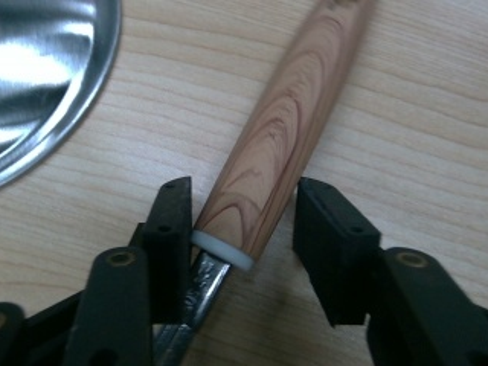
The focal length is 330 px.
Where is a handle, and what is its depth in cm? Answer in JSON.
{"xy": [263, 171], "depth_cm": 9.5}
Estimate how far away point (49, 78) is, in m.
0.121
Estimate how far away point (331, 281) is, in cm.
7.3
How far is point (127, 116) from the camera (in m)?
0.122
